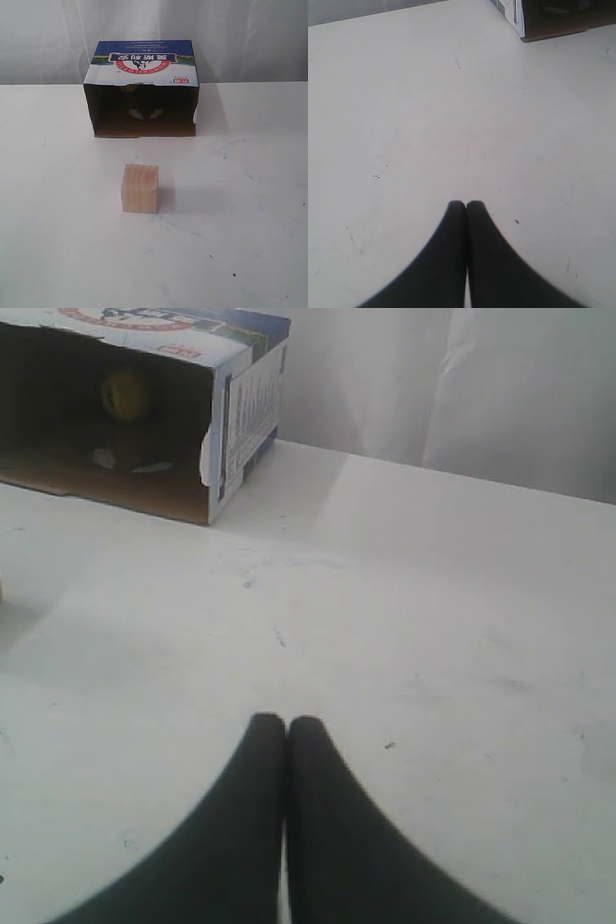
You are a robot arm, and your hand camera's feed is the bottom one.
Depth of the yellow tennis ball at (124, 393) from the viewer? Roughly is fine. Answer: ~67 cm
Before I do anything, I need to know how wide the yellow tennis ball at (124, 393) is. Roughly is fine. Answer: ~5 cm
